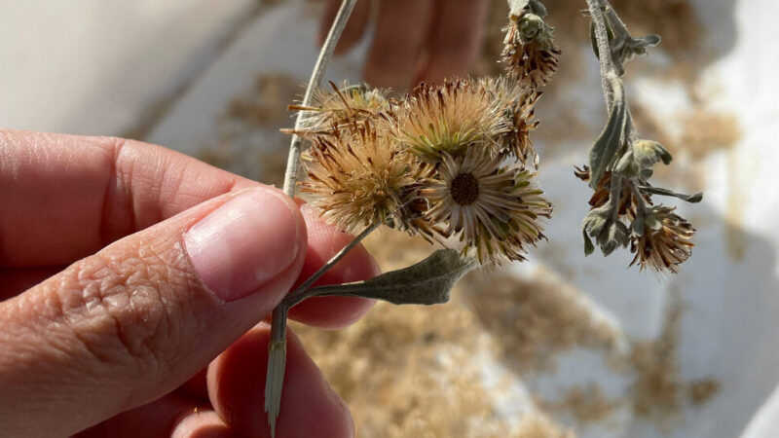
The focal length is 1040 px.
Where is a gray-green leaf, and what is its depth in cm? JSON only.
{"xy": [409, 280], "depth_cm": 15.9}
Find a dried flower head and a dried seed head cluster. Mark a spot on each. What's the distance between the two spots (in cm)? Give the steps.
Dried flower head: pixel (486, 205), depth ≈ 14.4 cm
Dried seed head cluster: pixel (431, 164), depth ≈ 14.8 cm
Difference in the image plane ≈ 0.9 cm
Depth difference = 14.8 − 14.4 = 0.4 cm
Straight-line distance = √(difference in the image plane² + depth difference²) = √(0.9² + 0.4²) = 1.0 cm
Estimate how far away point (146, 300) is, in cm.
16.0
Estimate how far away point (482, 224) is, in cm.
14.5
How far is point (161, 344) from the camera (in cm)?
16.1
